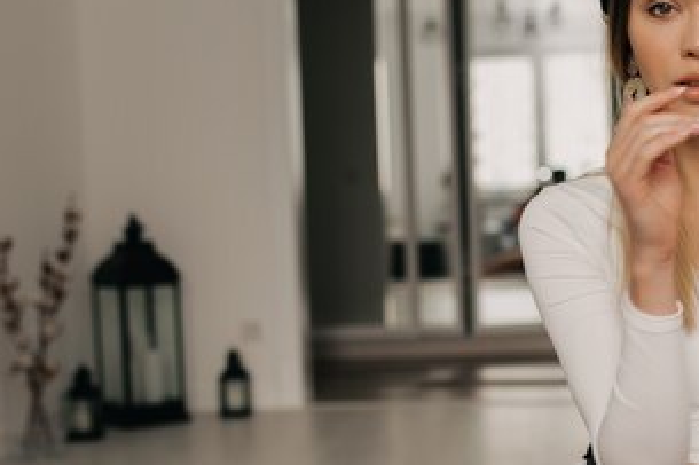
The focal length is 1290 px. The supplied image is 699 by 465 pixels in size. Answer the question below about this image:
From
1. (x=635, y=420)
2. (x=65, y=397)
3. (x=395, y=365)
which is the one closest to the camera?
(x=635, y=420)

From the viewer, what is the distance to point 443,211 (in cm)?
736

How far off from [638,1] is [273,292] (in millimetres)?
4090

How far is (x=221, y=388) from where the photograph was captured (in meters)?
5.14

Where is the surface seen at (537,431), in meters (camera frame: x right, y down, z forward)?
(0.63, 0.67, 4.27)

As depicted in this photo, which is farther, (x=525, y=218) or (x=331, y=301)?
(x=331, y=301)

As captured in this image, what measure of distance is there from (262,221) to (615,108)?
157 inches

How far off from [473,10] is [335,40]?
0.80 m

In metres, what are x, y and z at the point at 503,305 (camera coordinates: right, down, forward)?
(0.89, 0.42, 7.45)

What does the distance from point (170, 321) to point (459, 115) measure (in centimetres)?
261

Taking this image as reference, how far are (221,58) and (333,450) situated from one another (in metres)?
1.83

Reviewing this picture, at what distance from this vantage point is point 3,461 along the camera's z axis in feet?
14.1

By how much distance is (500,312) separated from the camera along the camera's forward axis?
742 cm

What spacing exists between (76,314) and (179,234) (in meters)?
0.51

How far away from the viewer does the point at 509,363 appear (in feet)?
21.9

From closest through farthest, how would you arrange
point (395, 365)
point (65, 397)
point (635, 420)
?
1. point (635, 420)
2. point (65, 397)
3. point (395, 365)

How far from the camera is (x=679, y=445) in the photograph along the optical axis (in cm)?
115

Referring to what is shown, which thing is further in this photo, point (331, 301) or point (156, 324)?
point (331, 301)

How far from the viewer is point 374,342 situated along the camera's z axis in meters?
7.40

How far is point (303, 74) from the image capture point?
24.6ft

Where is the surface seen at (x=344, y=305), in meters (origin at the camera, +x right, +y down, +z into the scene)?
(-0.03, 0.43, 7.53)

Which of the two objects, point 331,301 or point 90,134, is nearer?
point 90,134

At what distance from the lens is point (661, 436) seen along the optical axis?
3.73ft
